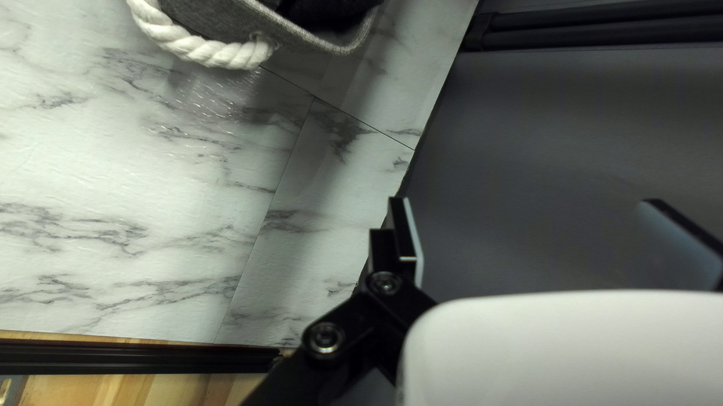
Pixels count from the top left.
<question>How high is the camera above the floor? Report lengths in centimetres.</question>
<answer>around 36.3 cm</answer>
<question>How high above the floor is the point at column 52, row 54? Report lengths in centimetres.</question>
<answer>around 0.0 cm</answer>
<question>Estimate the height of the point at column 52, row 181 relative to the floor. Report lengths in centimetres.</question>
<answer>around 0.0 cm</answer>
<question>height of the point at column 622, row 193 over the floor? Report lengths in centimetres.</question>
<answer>around 22.2 cm</answer>
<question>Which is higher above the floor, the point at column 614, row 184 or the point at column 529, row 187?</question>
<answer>the point at column 614, row 184</answer>
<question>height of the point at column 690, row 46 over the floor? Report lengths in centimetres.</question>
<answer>around 22.4 cm</answer>
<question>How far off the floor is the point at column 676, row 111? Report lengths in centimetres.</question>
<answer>around 23.3 cm</answer>
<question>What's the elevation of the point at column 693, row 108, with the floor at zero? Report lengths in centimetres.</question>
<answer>around 24.3 cm</answer>
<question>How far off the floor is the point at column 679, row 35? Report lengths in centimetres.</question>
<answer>around 21.5 cm</answer>
